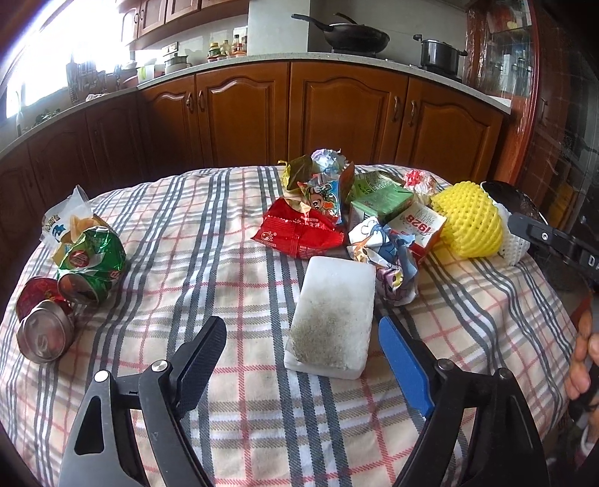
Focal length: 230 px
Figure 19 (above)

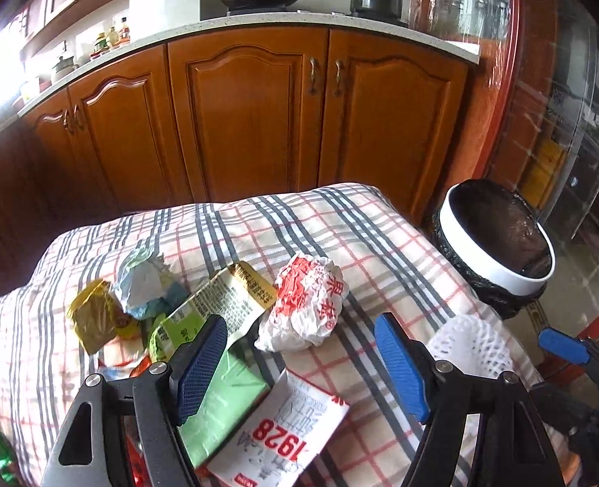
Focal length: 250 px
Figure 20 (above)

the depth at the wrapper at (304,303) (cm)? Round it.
It's roughly 18 cm from the lens.
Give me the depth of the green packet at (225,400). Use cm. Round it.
Looks like 13 cm.
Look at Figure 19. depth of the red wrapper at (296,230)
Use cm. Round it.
Roughly 20 cm from the viewpoint.
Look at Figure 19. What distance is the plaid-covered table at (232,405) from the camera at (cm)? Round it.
12 cm.
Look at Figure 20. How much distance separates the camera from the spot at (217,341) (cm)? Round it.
10 cm from the camera.
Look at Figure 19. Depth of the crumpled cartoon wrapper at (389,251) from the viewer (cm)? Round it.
18 cm, roughly.
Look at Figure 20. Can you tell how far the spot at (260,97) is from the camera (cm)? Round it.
It's roughly 64 cm from the lens.
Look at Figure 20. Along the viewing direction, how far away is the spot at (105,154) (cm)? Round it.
The spot at (105,154) sits about 71 cm away.
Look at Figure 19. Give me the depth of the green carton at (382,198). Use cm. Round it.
That's 24 cm.
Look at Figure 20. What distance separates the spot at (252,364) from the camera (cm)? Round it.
Maybe 19 cm.
